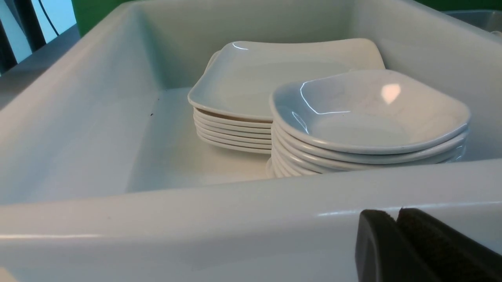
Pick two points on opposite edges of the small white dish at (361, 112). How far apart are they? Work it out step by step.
Physical span ≈ 12.7 cm
Opposite edges: (272, 112), (469, 112)
Span in pixels = 469 - 272 = 197 px
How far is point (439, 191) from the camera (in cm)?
14.6
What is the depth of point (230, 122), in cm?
37.9
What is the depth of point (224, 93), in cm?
44.9
